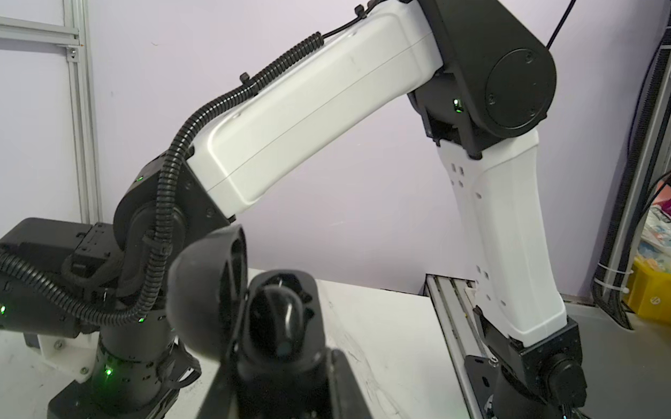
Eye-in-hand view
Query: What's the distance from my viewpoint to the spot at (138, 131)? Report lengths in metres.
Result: around 0.691 metres
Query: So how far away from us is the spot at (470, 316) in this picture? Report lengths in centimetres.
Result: around 66.1 centimetres
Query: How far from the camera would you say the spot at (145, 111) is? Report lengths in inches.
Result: around 26.6 inches
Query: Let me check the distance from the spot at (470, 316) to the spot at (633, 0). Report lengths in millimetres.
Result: around 528 millimetres
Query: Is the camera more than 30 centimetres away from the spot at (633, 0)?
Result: yes
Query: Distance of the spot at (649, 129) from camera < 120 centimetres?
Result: yes
